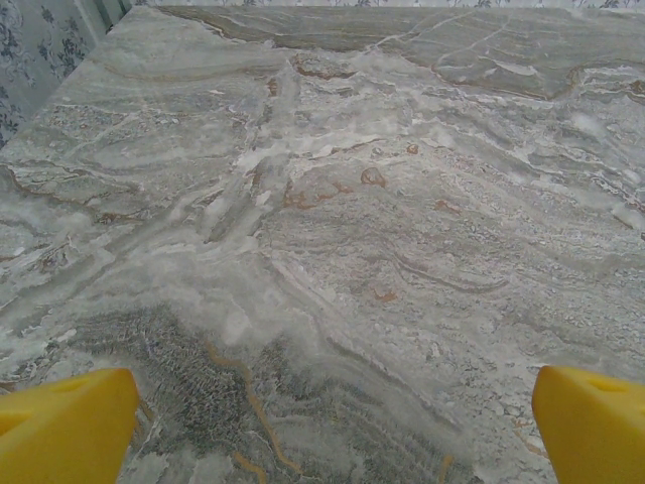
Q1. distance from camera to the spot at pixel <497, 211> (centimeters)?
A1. around 20.2 centimeters

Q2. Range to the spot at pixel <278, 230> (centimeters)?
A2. around 20.1 centimeters

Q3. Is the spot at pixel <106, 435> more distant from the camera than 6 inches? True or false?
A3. false

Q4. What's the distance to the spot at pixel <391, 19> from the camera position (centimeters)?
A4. around 33.8 centimeters

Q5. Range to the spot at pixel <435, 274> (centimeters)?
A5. around 18.1 centimeters

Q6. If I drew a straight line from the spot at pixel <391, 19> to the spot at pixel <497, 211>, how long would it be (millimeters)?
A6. around 224 millimeters

